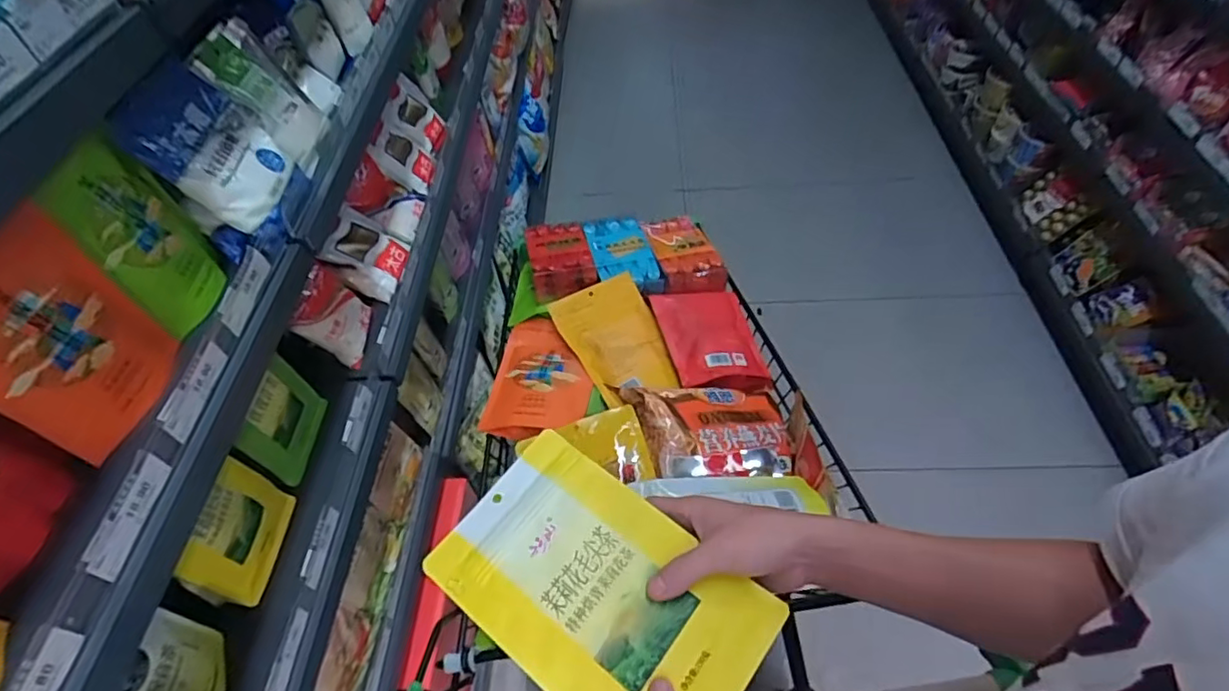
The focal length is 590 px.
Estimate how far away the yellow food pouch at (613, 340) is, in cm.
88.1
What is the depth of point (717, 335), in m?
0.866
